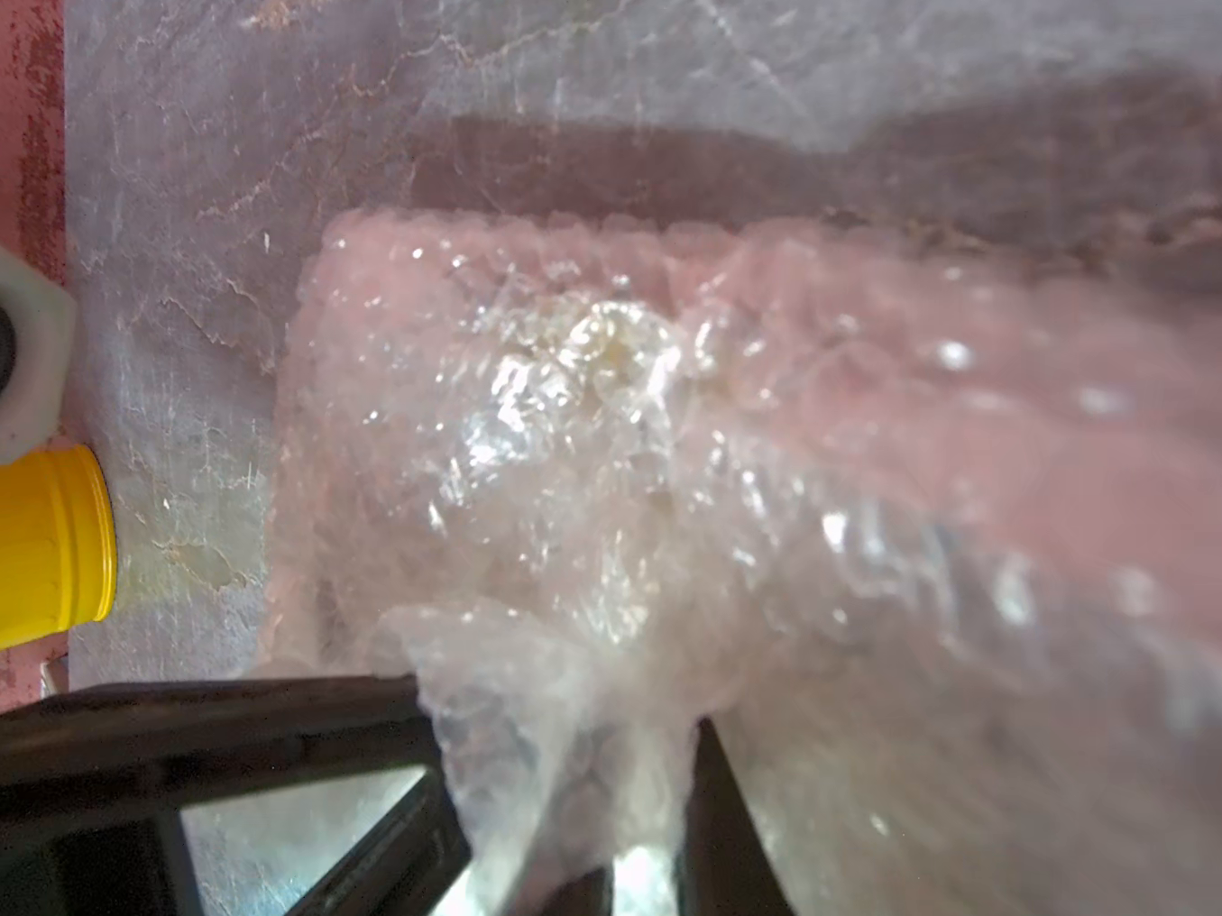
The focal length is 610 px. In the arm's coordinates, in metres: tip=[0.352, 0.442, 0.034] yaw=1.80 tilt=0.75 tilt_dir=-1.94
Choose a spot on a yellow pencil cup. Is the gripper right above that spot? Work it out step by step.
Yellow pencil cup: at (20, 549)
Going straight down, the gripper lands at: (704, 686)
Error right in the picture ≈ -0.350 m
Error up in the picture ≈ -0.034 m, ignoring height (the point only appears above the landing spot because of the viewpoint)
Picture right, in the arm's axes = (cos(yaw), sin(yaw)) = (cos(1.80), sin(1.80)) = (-0.227, 0.974)
Picture up, in the arm's axes = (-sin(yaw), cos(yaw)) = (-0.974, -0.227)
Move = error right × picture right + error up × picture up = -0.350 × (-0.227, 0.974) + (-0.034) × (-0.974, -0.227) = (0.113, -0.333) m
Goal = tip + move = (0.352, 0.442) + (0.113, -0.333) = (0.465, 0.109) m
Length of the move = √(0.113² + (-0.333)²) = 0.352 m
Lined up (within 0.02 m)? 0.352 ≥ 0.02, so no
